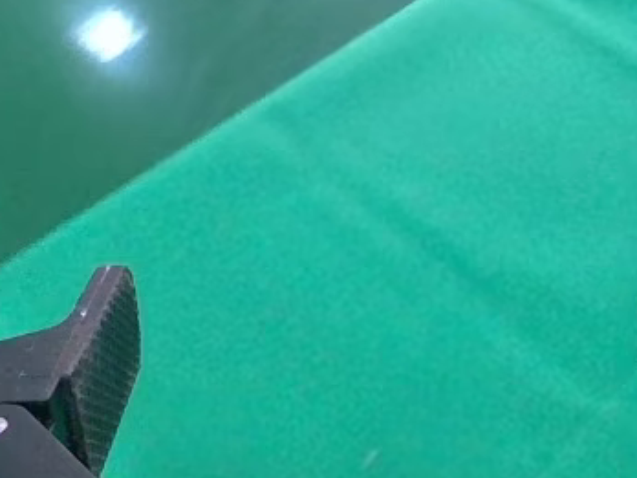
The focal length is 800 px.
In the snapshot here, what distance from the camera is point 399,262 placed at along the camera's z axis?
54.9cm

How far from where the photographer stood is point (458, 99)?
621 mm

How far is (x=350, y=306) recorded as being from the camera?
0.533 meters

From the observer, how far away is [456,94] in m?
0.623

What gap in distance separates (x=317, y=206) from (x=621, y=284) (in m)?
0.218

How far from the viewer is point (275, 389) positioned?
503mm

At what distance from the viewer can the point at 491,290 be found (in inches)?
21.31

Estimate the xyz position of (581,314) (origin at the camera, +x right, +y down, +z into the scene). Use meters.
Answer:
(0.178, 0.051, 0.534)

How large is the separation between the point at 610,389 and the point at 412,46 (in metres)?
0.308

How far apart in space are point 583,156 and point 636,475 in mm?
237

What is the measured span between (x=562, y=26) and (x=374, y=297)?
0.301 metres

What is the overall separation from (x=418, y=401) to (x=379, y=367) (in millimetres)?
33

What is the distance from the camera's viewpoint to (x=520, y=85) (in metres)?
0.631

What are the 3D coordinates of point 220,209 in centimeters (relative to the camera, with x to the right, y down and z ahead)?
(-6.8, -2.0, 56.4)

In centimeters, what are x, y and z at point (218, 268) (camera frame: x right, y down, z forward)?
(-6.7, 2.0, 54.2)

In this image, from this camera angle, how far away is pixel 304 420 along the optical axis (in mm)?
494

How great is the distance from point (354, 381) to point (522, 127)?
245mm

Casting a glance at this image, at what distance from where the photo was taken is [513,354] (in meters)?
0.519
